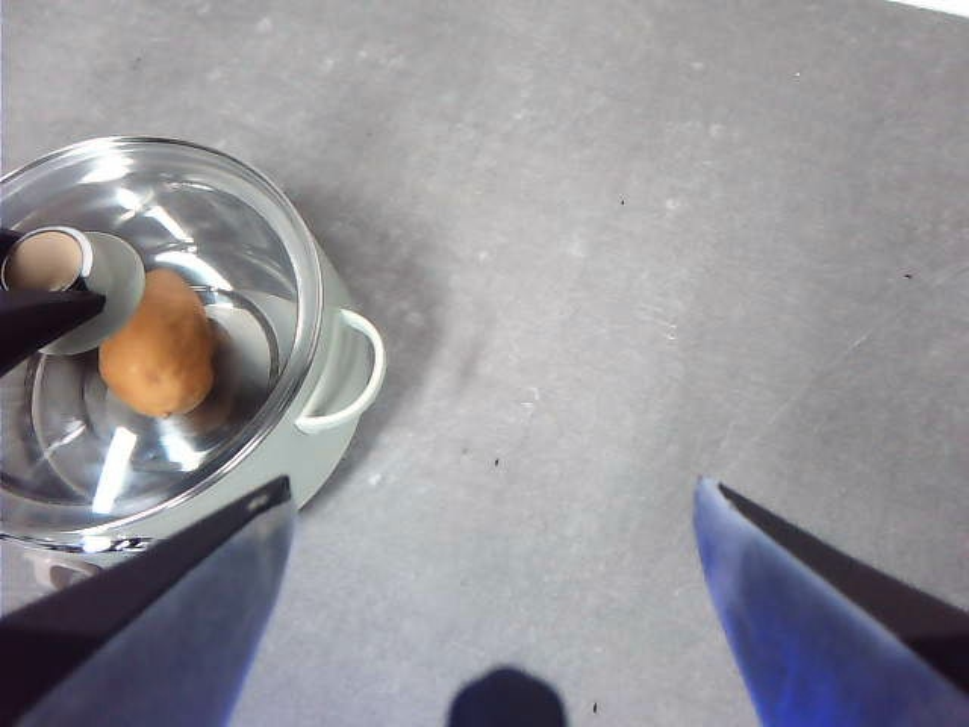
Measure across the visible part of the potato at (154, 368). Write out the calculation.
True size: about 7.8 cm
Edge pixels: (130, 408), (200, 298)
Size in the image = sqrt((200 - 130)^2 + (408 - 298)^2) = 130 px
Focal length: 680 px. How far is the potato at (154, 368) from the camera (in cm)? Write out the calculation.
Depth = focal length * true size / size in the image = 680 * 7.8 / 130 = 40.8 cm
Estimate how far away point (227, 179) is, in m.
0.41
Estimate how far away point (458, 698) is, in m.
0.42
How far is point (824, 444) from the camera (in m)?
0.48
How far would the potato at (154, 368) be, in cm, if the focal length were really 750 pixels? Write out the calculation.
Depth = focal length * true size / size in the image = 750 * 7.8 / 130 = 45.0 cm
